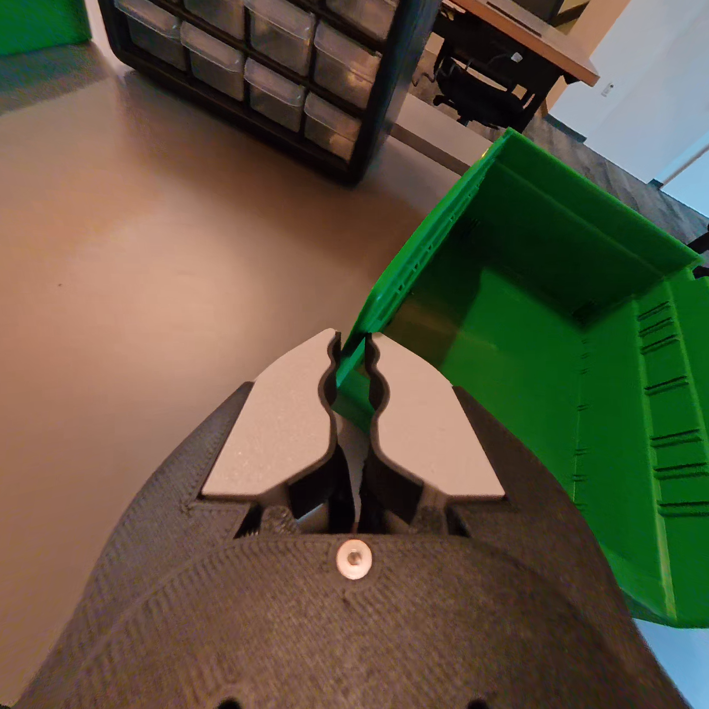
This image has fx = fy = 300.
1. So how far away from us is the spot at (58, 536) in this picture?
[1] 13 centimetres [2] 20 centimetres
[1] 13 centimetres
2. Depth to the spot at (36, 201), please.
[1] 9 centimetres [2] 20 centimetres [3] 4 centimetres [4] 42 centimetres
[2] 20 centimetres
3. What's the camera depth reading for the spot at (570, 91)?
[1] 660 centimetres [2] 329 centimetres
[2] 329 centimetres
